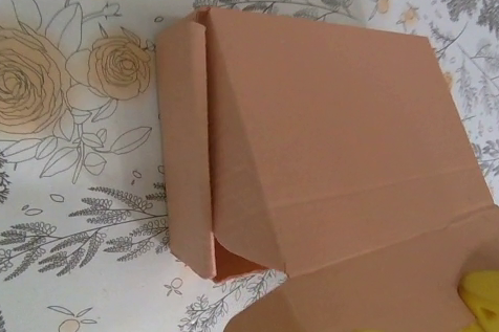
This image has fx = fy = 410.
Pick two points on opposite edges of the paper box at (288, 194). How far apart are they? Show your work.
Actual span: about 16.6 cm
Endpoints: (177, 255), (453, 104)
Span in pixels = sqrt((453 - 177)^2 + (255 - 104)^2) = 315 px
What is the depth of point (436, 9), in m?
0.294
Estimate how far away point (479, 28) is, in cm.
33.2
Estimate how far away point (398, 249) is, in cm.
16.0
